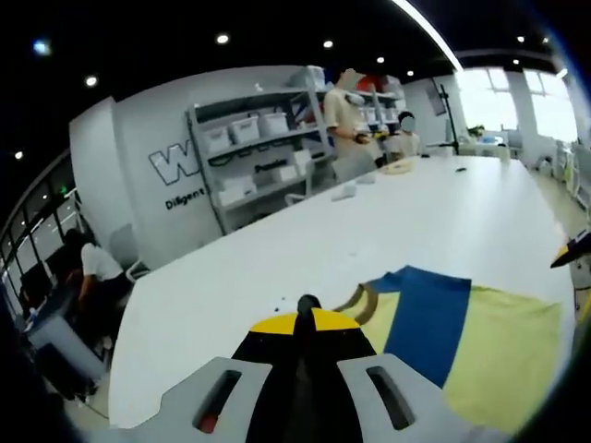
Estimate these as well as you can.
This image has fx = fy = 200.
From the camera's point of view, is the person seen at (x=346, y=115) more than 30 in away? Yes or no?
yes

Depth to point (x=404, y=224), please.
20.8 in.

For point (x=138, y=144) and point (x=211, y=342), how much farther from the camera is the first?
53.4 in behind.

